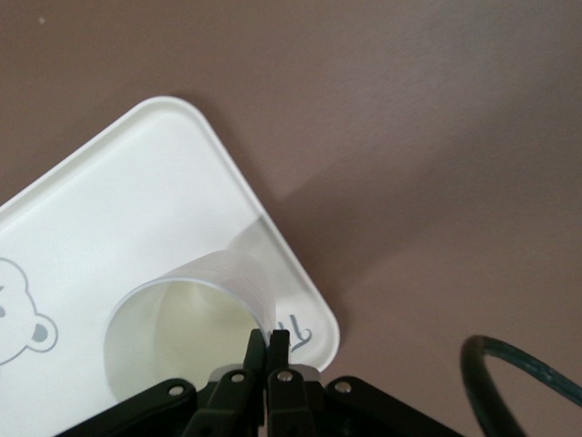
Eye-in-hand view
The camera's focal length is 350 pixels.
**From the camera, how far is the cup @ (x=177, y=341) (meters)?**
about 0.19 meters

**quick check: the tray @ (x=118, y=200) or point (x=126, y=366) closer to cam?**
point (x=126, y=366)

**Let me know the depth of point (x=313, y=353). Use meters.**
about 0.25 meters

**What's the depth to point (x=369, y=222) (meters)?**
about 0.24 meters

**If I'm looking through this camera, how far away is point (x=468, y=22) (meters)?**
about 0.22 meters

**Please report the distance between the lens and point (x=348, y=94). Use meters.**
about 0.23 meters

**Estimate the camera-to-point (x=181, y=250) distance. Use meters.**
about 0.25 meters

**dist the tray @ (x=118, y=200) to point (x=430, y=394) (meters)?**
about 0.27 meters

